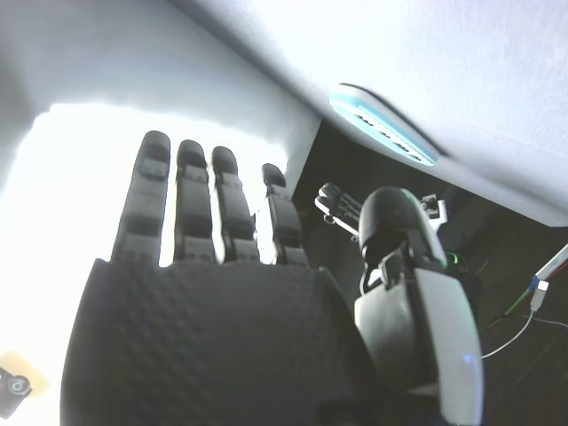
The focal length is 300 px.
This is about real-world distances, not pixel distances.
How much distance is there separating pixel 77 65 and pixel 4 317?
0.311m

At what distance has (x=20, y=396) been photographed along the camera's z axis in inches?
13.84

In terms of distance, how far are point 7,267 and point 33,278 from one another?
0.031m

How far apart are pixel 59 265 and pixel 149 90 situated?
0.860 ft

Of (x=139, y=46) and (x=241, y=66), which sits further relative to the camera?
(x=241, y=66)

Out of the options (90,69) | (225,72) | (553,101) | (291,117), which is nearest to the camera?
(553,101)

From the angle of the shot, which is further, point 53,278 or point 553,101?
point 53,278

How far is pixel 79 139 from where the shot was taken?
13.74 inches

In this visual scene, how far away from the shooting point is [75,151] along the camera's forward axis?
35.0 centimetres

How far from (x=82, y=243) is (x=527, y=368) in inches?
40.16

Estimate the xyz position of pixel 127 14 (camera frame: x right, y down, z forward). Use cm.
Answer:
(-19.8, -26.3, 34.2)

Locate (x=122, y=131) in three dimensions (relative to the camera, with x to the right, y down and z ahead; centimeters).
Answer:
(-22.7, -13.7, 38.9)

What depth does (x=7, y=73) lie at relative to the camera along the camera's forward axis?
276 mm

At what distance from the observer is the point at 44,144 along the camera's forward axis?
0.321 meters

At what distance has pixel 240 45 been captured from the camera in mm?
432

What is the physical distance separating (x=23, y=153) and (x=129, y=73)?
156 millimetres

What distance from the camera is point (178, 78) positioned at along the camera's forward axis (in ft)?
1.404

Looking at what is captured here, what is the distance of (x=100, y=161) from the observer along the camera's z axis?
0.379m

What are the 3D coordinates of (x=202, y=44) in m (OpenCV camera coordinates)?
(-0.136, -0.286, 0.439)

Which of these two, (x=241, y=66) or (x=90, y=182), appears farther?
(x=241, y=66)

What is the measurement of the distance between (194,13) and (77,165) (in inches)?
9.73

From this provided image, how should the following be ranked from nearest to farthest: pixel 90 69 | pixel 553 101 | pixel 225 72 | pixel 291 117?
pixel 553 101 → pixel 90 69 → pixel 225 72 → pixel 291 117

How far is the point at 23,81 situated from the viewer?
0.944 feet
